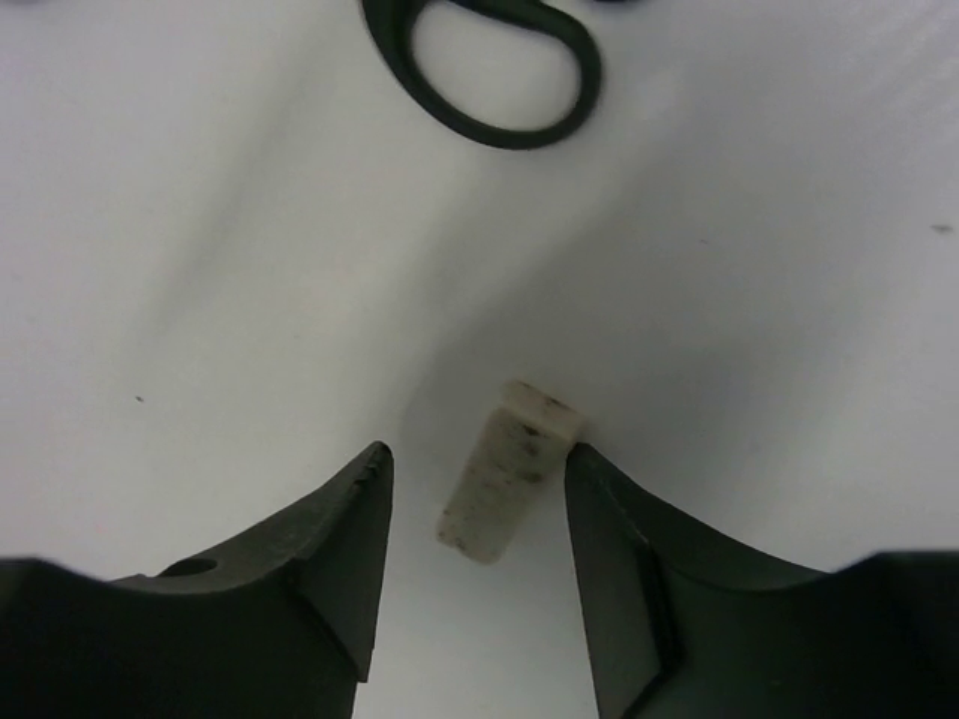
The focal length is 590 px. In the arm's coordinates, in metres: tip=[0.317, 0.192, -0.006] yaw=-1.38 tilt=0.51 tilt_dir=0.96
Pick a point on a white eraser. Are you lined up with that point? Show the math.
White eraser: at (531, 433)
Going straight down, the gripper lands at: (478, 456)
Error right in the picture ≈ 0.013 m
Error up in the picture ≈ 0.012 m
Picture right, in the arm's axes = (cos(yaw), sin(yaw)) = (cos(-1.38), sin(-1.38)) = (0.190, -0.982)
Picture up, in the arm's axes = (-sin(yaw), cos(yaw)) = (0.982, 0.190)
Move = error right × picture right + error up × picture up = 0.013 × (0.190, -0.982) + 0.012 × (0.982, 0.190) = (0.014, -0.010) m
New position = tip + move = (0.317, 0.192) + (0.014, -0.010) = (0.331, 0.182) m
Distance to move = √(0.014² + (-0.010)²) = 0.017 m
Lined up (within 0.02 m)? 0.017 < 0.02, so yes
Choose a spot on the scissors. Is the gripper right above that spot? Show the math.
Scissors: at (397, 33)
Going straight down, the gripper lands at: (478, 456)
Error right in the picture ≈ -0.018 m
Error up in the picture ≈ 0.093 m
Picture right, in the arm's axes = (cos(yaw), sin(yaw)) = (cos(-1.38), sin(-1.38)) = (0.190, -0.982)
Picture up, in the arm's axes = (-sin(yaw), cos(yaw)) = (0.982, 0.190)
Move = error right × picture right + error up × picture up = -0.018 × (0.190, -0.982) + 0.093 × (0.982, 0.190) = (0.088, 0.035) m
New position = tip + move = (0.317, 0.192) + (0.088, 0.035) = (0.405, 0.227) m
Distance to move = √(0.088² + 0.035²) = 0.095 m
Lined up (within 0.02 m)? 0.095 ≥ 0.02, so no
